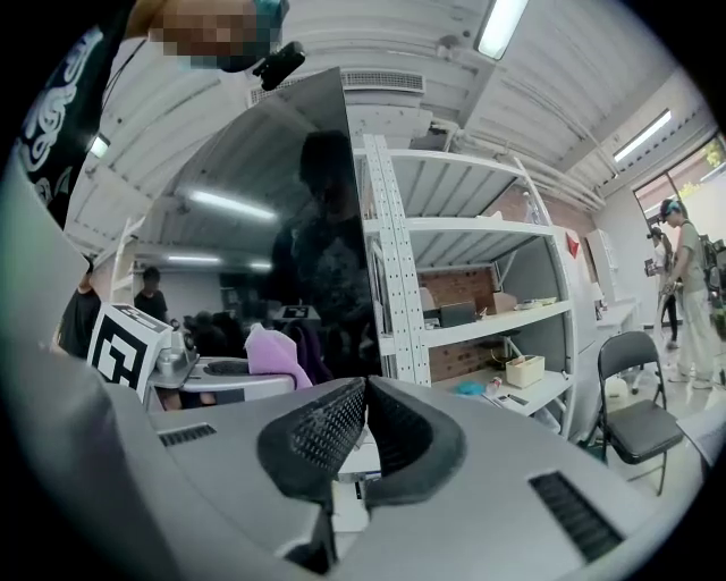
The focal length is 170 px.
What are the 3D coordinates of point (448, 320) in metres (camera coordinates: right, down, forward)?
(0.311, 0.111, 0.626)

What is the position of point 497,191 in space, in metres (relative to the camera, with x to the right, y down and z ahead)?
(0.976, -0.766, 1.003)

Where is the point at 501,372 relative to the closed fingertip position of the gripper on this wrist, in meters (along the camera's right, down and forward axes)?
(0.977, 0.535, 0.884)

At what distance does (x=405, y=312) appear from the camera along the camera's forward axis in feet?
1.934

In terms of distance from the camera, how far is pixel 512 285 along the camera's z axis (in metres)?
1.162

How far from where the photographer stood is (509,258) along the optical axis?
113.2 centimetres

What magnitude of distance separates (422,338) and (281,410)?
570 mm

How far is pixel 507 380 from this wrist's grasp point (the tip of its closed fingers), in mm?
1187

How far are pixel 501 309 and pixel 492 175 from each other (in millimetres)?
870

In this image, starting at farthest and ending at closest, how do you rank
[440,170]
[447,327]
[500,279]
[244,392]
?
[500,279] → [440,170] → [447,327] → [244,392]

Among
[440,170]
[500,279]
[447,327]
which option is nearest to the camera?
[447,327]

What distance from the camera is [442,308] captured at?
631 mm

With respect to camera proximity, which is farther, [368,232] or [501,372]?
[501,372]

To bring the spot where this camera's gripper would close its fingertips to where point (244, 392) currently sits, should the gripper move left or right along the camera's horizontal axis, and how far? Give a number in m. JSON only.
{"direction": "left", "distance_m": 0.100}

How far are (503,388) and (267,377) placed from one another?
3.800 feet

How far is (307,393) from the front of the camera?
0.079 meters

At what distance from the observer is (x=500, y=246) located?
0.997 metres

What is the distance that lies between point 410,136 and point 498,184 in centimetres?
88.9

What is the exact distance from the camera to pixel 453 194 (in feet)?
3.527

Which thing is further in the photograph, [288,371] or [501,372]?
[501,372]

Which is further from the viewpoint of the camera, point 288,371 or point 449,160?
point 449,160

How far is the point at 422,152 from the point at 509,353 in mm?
1601

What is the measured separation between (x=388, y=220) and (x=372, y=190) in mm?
174

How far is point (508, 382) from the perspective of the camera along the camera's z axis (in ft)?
2.563

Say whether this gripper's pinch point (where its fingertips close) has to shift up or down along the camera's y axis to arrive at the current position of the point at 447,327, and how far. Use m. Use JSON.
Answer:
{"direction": "down", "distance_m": 0.084}

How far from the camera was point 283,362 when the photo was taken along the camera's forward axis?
0.152 meters

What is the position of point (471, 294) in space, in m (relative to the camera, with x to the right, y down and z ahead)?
(0.891, 0.021, 1.356)
